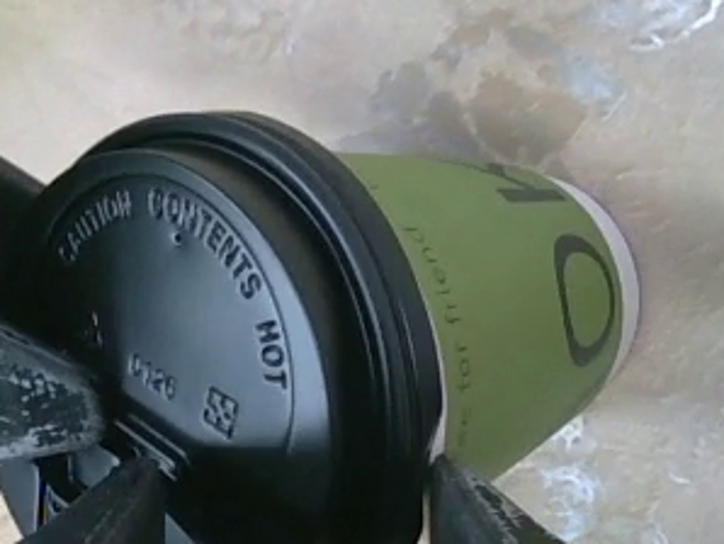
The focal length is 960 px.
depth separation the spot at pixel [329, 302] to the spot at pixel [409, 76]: 12.6 cm
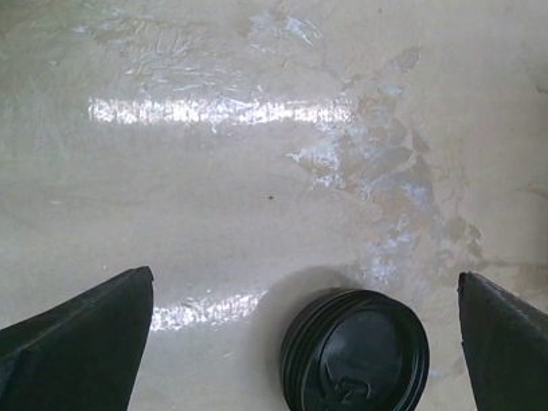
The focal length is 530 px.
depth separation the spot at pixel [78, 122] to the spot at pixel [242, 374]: 4.2 cm
